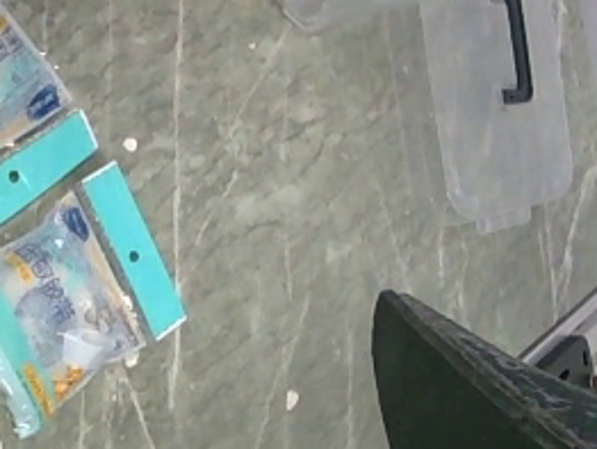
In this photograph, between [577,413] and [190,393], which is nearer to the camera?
[577,413]

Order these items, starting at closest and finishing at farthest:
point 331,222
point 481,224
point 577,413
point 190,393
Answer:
point 577,413 → point 190,393 → point 331,222 → point 481,224

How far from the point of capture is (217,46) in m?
0.437

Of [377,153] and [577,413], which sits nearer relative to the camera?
[577,413]

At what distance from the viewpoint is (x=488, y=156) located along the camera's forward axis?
62.2 centimetres

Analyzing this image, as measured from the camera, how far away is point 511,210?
63.8 centimetres

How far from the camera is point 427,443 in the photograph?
123 millimetres

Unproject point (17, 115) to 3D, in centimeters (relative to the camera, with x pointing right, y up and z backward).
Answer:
(-10.9, 4.3, -33.5)

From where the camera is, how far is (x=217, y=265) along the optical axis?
429 millimetres

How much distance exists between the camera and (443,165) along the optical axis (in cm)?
57.9

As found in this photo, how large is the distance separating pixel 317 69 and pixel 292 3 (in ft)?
0.138

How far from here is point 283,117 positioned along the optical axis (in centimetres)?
47.0

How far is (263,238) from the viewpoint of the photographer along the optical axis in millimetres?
453

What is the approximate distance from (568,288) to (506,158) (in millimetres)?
121

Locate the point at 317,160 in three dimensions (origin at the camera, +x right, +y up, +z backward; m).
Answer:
(0.009, 0.035, -0.489)

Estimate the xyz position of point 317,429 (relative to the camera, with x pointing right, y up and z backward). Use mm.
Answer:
(9, -107, -477)

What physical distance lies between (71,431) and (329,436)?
16.5 centimetres

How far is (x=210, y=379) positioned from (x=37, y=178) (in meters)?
0.134

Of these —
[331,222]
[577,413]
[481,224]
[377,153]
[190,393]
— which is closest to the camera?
[577,413]

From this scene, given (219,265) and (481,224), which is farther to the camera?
(481,224)

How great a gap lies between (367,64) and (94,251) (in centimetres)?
23.1

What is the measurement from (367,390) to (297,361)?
0.062 metres

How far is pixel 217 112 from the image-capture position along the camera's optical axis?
1.424 ft
